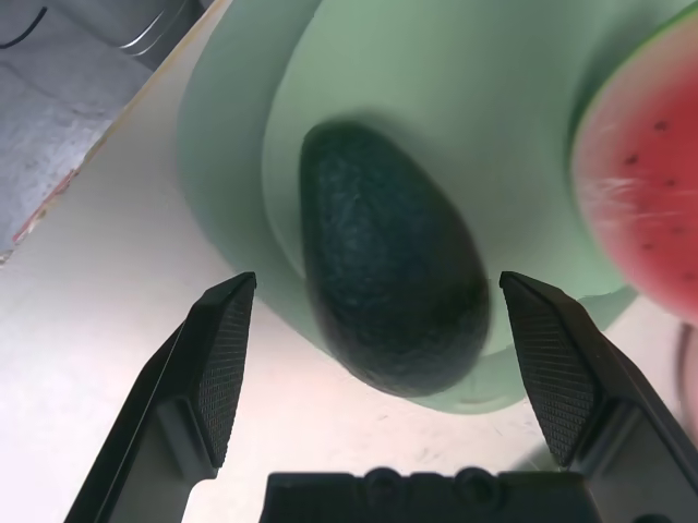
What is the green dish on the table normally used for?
It is normally used for holding or serving food.

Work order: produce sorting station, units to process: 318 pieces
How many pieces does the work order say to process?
318 pieces

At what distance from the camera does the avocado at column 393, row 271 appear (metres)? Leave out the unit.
0.131

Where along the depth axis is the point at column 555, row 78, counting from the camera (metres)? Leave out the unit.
0.168

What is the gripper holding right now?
Nothing, its jaws are open

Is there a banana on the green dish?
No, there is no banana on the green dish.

